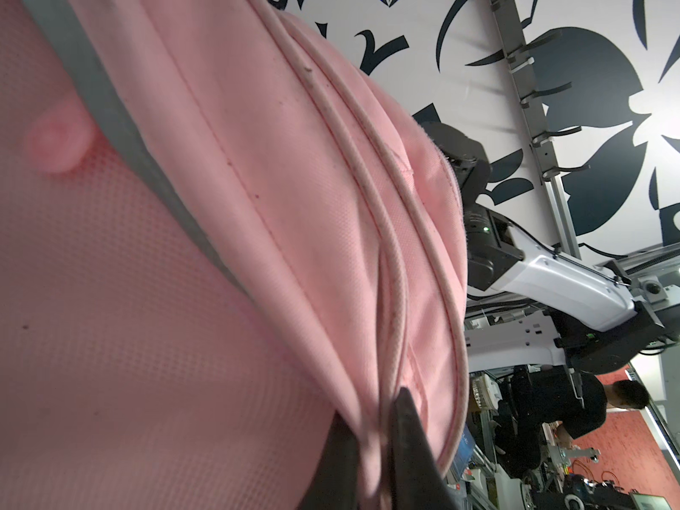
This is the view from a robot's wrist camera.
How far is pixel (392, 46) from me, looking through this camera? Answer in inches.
19.3in
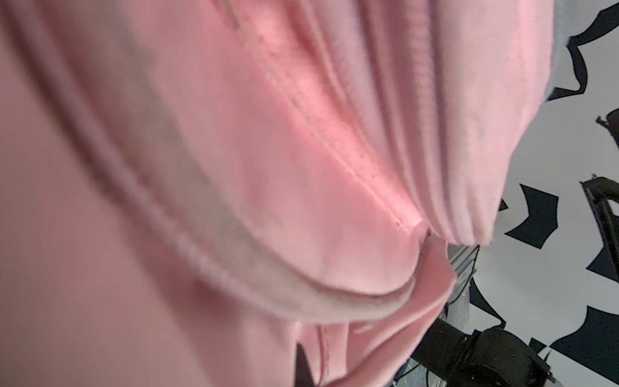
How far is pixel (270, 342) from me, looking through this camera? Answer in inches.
2.6in
